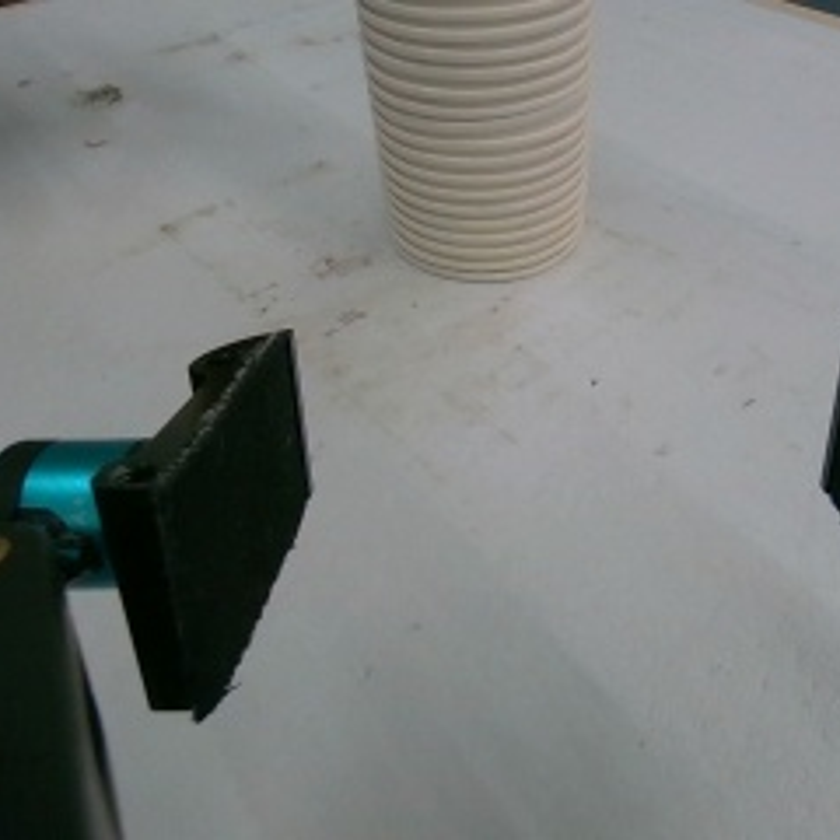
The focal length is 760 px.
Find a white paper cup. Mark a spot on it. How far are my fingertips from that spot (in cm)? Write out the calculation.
Where the fingertips would meet: at (566, 463), depth: about 11.2 cm
White paper cup: at (477, 64), depth: about 20.8 cm
Ahead = object depth - fingertip depth = 20.8 - 11.2 = 9.6 cm
Right of the fingertips: about -1.7 cm
Down from the fingertips: about -10.4 cm
Straight-line distance = sqrt(ahead^2 + right^2 + down^2) = sqrt(9.6^2 + (-1.7)^2 + (-10.4)^2) = 14.3 cm
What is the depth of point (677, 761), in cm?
15.0
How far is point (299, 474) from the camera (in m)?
0.112
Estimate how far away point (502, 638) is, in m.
0.169
